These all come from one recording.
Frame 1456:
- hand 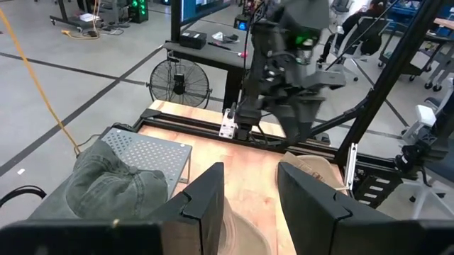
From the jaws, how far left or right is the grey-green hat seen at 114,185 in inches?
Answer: left by 7.8 inches
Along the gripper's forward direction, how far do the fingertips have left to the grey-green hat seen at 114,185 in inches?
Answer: approximately 8.8 inches
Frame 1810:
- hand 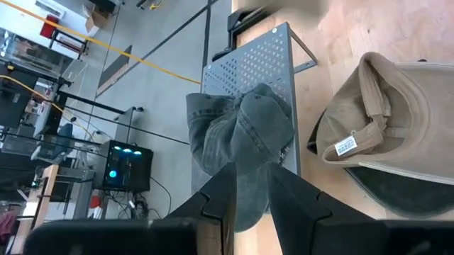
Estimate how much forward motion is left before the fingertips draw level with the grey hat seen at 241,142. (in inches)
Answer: approximately 7.2 inches
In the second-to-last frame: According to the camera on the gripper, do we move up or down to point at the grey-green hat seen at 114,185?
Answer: down
